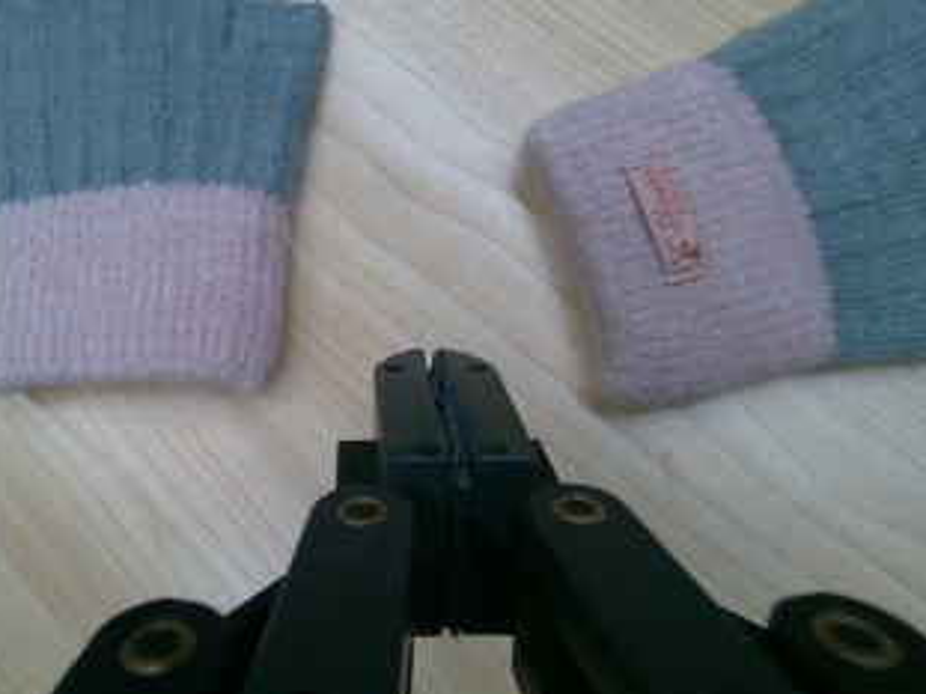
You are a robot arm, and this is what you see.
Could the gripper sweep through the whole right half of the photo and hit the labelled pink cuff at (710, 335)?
yes
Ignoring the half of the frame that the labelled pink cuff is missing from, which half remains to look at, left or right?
right
